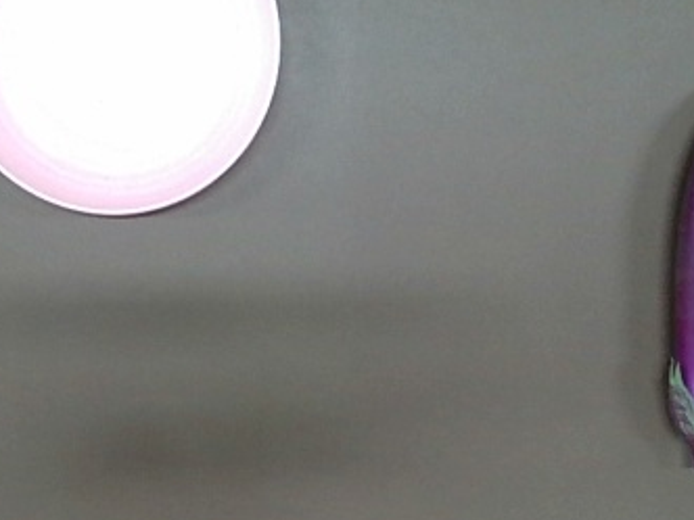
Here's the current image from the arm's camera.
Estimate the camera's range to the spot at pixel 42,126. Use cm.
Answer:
47.7 centimetres
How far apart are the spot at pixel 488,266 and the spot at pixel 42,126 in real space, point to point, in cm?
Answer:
29.4 centimetres
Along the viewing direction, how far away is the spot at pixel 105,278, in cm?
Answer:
50.3 centimetres
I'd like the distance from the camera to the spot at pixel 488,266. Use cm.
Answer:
54.2 centimetres
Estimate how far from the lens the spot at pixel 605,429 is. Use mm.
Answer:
569 millimetres
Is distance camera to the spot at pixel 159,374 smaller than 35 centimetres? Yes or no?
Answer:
no
